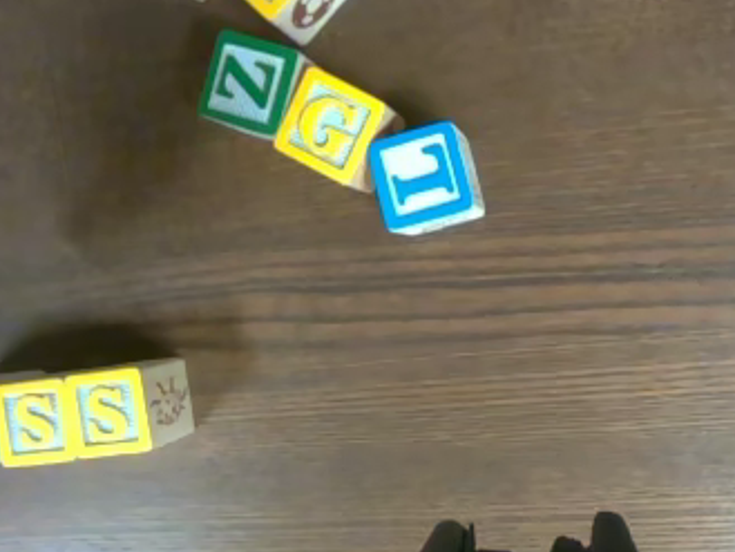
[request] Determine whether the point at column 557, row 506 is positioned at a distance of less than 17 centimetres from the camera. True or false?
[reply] False
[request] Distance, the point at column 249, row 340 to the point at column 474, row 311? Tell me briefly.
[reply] Best guess: 8.9 centimetres.
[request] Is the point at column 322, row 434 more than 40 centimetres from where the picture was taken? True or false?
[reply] False
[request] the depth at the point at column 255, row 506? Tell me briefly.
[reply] Its depth is about 29.3 centimetres.
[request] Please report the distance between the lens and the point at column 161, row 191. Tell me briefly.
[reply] It's about 30.1 centimetres away.
